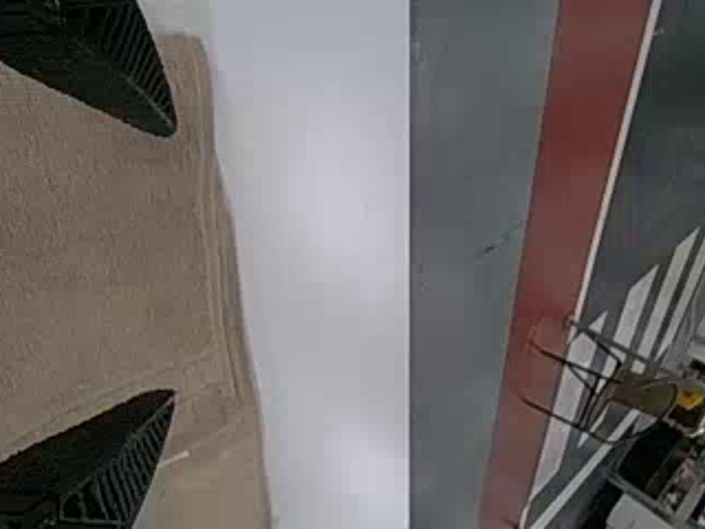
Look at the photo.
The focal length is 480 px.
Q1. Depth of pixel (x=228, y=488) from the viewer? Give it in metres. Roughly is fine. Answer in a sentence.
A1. Pixel (x=228, y=488) lies at roughly 0.43 metres from the camera.

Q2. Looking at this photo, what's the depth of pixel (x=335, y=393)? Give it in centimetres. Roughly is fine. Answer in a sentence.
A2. In camera coordinates, pixel (x=335, y=393) has a depth of 50 centimetres.

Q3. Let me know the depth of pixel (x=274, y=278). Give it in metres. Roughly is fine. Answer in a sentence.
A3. The distance between the lens and pixel (x=274, y=278) is 0.38 metres.

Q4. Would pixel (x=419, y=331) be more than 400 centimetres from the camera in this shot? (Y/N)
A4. N

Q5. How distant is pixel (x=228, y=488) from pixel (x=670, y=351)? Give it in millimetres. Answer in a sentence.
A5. Going straight from pixel (x=670, y=351) to pixel (x=228, y=488) covers 7240 millimetres.

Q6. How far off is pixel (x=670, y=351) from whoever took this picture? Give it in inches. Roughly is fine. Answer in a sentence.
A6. The camera is separated from pixel (x=670, y=351) by 242 inches.

